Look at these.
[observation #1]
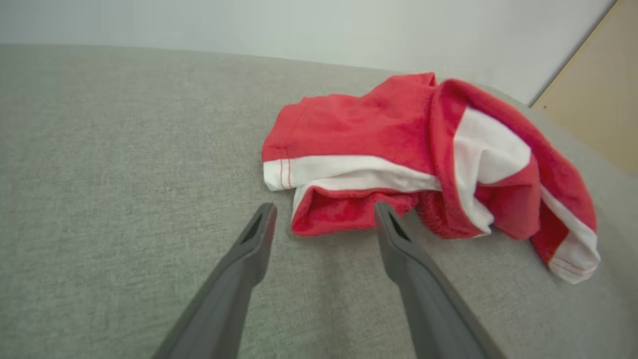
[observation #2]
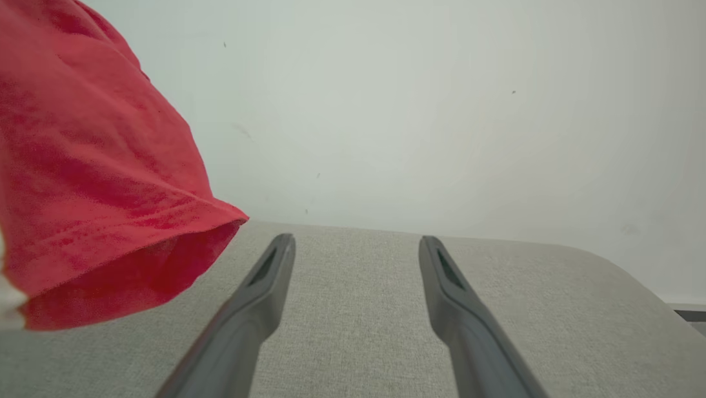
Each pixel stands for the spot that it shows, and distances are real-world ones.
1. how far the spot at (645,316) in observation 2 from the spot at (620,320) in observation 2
Approximately 1.4 in.
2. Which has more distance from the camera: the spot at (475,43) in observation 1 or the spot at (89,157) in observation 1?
The spot at (475,43) in observation 1 lies farther out.
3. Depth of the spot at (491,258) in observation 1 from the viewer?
Looks like 6.1 in.
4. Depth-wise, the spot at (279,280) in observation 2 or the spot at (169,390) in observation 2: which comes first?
The spot at (169,390) in observation 2 is in front.
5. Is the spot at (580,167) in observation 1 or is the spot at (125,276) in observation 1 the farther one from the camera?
It would be the spot at (580,167) in observation 1.
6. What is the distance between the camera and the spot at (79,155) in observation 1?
I'd estimate 5.4 in.
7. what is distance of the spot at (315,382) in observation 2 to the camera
It's roughly 8.4 in from the lens.
